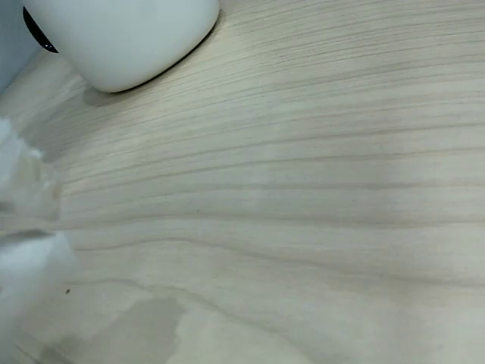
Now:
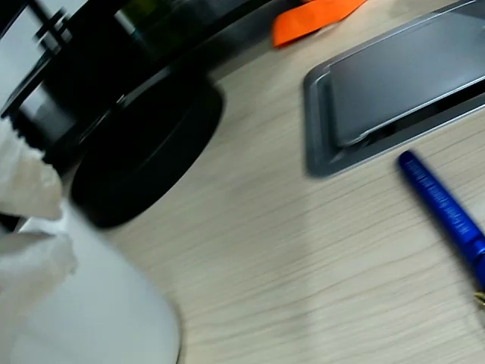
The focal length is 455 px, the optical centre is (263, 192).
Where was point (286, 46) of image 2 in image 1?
out of view
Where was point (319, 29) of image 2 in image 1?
out of view
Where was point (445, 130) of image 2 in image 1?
out of view
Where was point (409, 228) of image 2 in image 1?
out of view
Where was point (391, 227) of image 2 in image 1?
out of view
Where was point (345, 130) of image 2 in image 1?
out of view
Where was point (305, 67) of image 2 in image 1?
out of view
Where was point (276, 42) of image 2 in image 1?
out of view
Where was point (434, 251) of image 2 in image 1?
out of view
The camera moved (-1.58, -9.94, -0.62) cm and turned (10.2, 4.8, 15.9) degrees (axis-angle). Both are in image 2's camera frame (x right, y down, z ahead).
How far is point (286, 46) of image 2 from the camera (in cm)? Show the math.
In image 1: out of view, so can't triangulate
Depth by eye ≈ 36.5 cm
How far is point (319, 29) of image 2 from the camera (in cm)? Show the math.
In image 1: out of view, so can't triangulate
Depth by eye ≈ 35.2 cm
